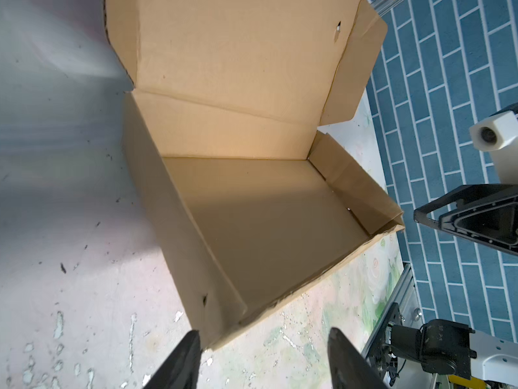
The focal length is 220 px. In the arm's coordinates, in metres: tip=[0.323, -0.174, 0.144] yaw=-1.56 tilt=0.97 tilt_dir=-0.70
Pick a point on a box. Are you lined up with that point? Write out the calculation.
Box: at (239, 65)
Where the gripper would land, going straight down: (158, 296)
Error right in the image ≈ 0.025 m
Error up in the image ≈ 0.182 m
Image right, in the arm's axes = (cos(yaw), sin(yaw)) = (cos(-1.56), sin(-1.56)) = (0.011, -1.000)
Image up, in the arm's axes = (-sin(yaw), cos(yaw)) = (1.000, 0.011)
Move = error right * image right + error up * image up = 0.025 * (0.011, -1.000) + 0.182 * (1.000, 0.011) = (0.182, -0.023) m
Target = tip + move = (0.323, -0.174) + (0.182, -0.023) = (0.505, -0.197) m
Length of the move = sqrt(0.182^2 + (-0.023)^2) = 0.183 m
Lined up (within 0.02 m)? 0.183 >= 0.02, so no
